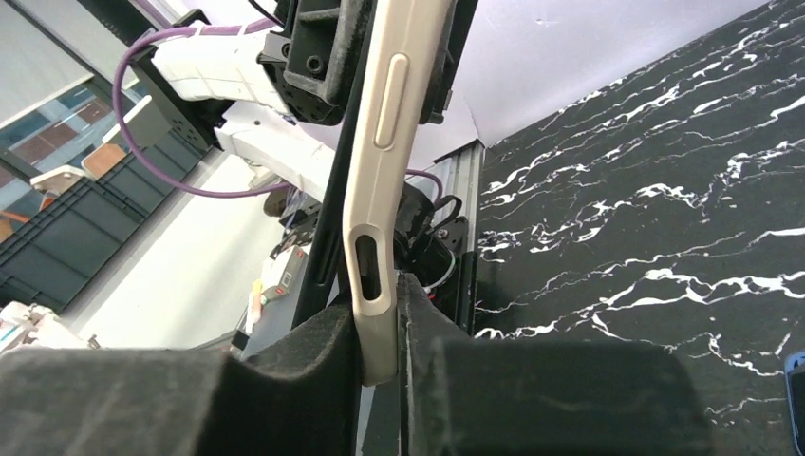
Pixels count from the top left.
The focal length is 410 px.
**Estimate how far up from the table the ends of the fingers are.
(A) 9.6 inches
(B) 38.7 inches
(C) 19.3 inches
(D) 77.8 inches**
A

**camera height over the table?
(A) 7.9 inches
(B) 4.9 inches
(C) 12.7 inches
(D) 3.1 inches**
C

